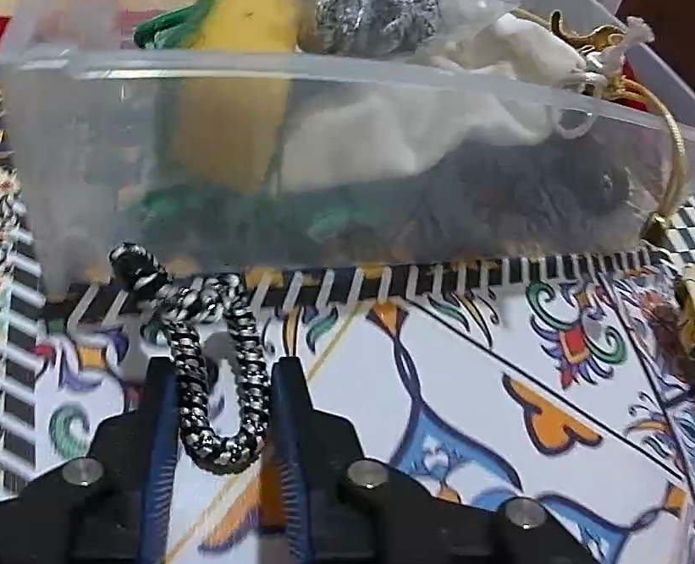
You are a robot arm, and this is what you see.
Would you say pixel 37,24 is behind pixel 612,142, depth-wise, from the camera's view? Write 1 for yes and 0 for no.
0
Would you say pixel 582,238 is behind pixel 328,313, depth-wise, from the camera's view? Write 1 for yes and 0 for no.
1
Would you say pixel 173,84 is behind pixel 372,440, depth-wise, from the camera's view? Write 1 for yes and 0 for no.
0
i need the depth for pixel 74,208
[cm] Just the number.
11
